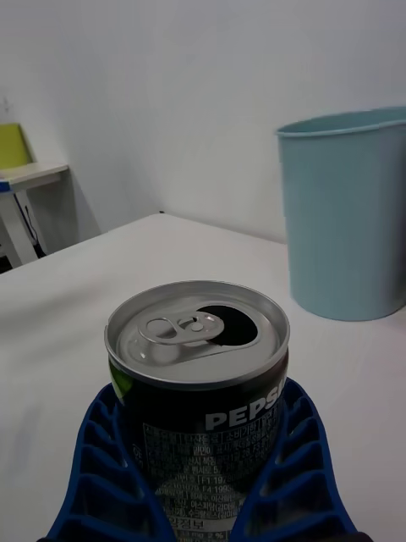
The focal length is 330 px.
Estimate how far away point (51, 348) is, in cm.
46.6
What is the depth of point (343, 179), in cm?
32.9
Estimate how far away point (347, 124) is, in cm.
43.0
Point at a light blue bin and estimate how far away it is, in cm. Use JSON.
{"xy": [344, 196], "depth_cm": 33.8}
